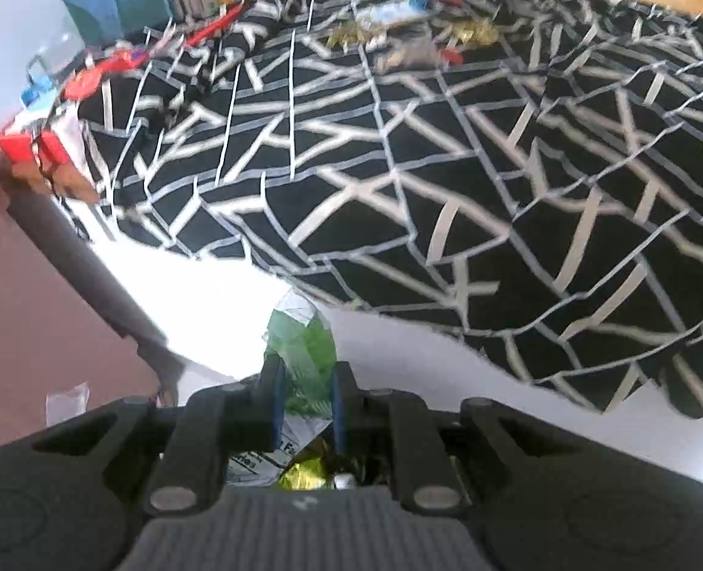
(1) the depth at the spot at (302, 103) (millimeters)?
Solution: The spot at (302, 103) sits about 429 mm away.
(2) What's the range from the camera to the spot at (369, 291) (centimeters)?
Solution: I'd estimate 38.6 cm.
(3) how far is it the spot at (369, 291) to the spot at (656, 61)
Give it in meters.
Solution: They're about 0.439 m apart.
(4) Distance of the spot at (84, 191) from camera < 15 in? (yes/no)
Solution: no
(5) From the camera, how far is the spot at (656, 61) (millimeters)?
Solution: It's about 394 mm away.
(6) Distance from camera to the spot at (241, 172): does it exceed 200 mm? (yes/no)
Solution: yes
